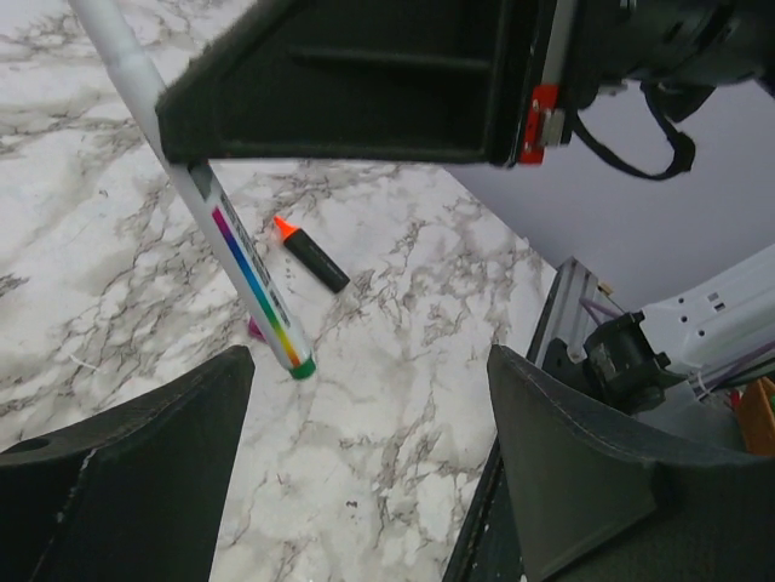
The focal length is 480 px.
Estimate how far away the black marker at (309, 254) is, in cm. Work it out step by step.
Physical size ~ 10.0 cm
Edges: (273, 218), (343, 288)
Apparent size = sqrt((343 - 273)**2 + (288 - 218)**2) = 99 px
Depth = focal length * physical size / apparent size = 480 * 10.0 / 99 = 48.5 cm
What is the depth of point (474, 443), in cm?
46.2
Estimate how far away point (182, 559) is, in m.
0.099
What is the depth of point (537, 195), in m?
0.756
